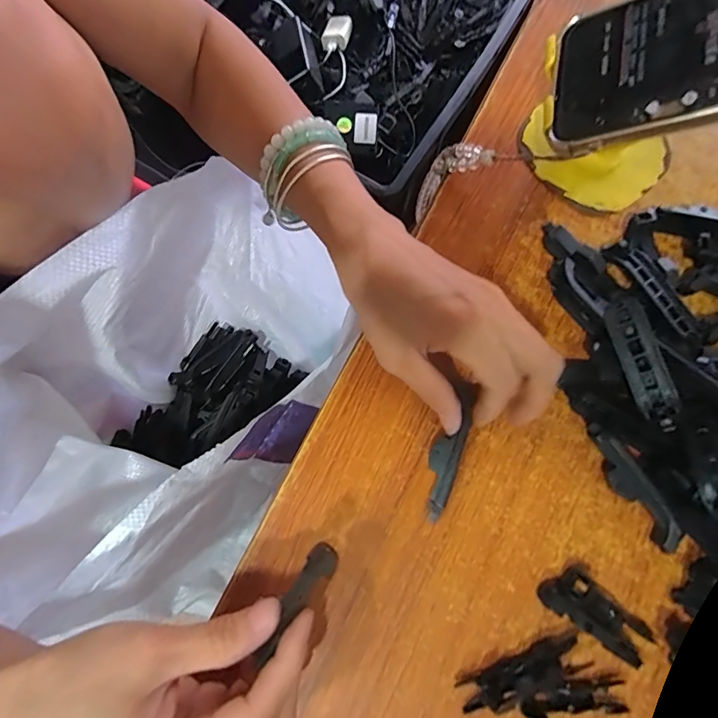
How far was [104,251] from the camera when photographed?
0.261 m

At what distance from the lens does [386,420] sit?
253 mm

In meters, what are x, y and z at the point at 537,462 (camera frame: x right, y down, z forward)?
(0.105, 0.060, 0.250)

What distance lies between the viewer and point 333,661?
226 mm

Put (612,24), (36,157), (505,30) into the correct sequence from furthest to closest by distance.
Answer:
(505,30), (612,24), (36,157)

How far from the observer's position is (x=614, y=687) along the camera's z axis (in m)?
0.223

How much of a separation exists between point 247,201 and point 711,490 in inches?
14.70

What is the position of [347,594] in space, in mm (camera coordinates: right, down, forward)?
(-6, 129, 234)

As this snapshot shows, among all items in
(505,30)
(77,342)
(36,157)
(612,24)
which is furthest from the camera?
(505,30)

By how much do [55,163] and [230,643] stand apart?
21.4 cm

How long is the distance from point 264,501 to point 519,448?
0.204 metres

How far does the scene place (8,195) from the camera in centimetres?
18.2

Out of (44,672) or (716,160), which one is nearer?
(44,672)

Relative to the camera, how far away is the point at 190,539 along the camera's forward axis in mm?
295

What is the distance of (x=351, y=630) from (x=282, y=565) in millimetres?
50

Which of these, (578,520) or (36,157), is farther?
(578,520)

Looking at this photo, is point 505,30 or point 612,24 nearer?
point 612,24

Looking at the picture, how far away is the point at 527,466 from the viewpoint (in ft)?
0.819

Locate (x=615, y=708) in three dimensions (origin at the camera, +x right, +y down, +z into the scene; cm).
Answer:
(13.3, 18.2, 22.2)

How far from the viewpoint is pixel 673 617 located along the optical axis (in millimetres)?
234

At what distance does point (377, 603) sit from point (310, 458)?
3.37 inches

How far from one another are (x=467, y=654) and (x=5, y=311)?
1.050ft

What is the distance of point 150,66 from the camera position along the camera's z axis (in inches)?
10.48
